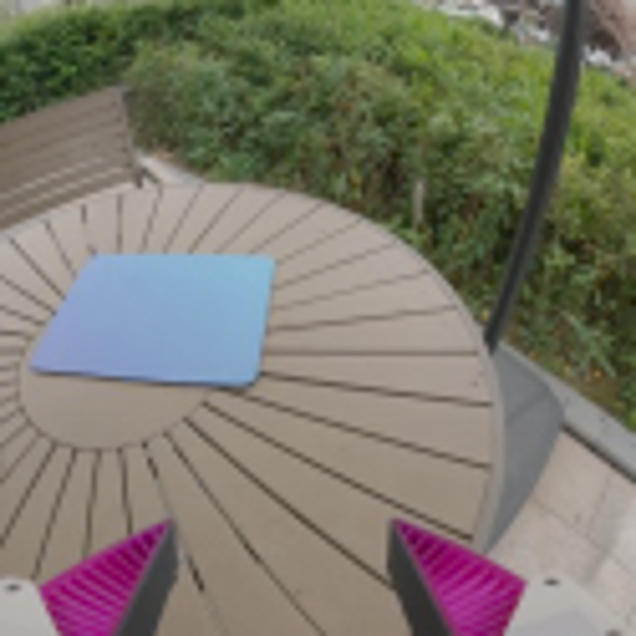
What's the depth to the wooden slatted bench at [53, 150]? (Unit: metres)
about 0.972 metres

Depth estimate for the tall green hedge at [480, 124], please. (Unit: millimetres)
about 1464 millimetres

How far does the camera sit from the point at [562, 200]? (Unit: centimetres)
about 135.4 centimetres

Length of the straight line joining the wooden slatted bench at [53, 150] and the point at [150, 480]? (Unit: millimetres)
about 1030 millimetres

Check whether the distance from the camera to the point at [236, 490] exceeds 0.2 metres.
yes

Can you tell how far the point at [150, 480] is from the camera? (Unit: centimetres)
about 34.3 centimetres

